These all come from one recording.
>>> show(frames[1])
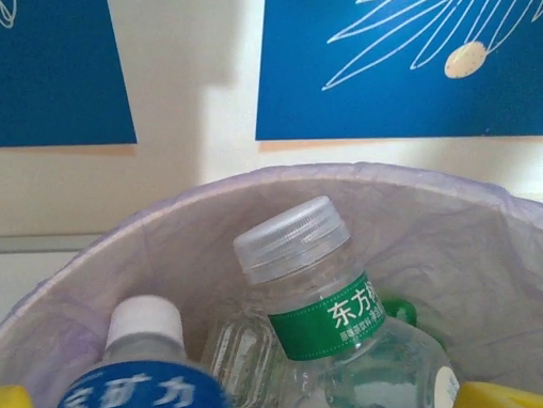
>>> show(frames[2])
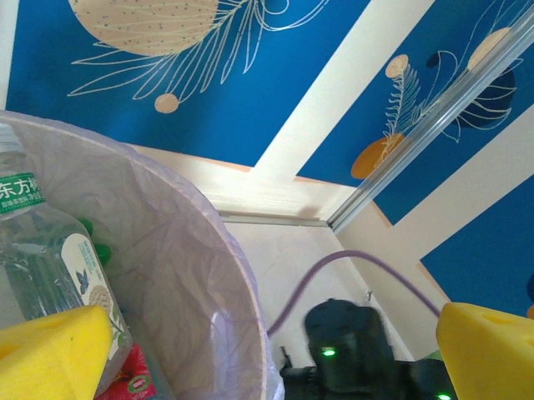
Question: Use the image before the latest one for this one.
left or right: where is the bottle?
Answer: right

